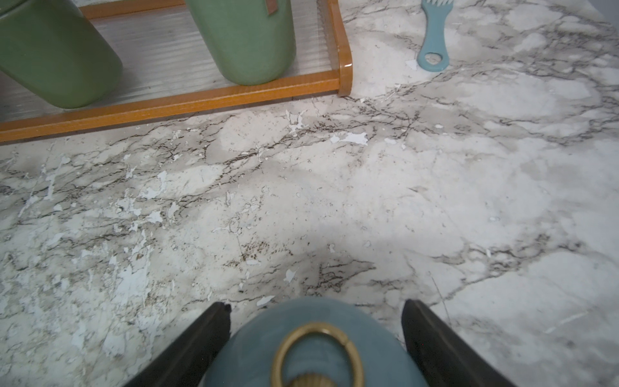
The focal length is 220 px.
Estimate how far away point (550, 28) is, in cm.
22.9
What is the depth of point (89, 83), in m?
0.19
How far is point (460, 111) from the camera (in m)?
0.20
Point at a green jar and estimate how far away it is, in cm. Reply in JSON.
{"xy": [248, 36], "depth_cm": 15.9}
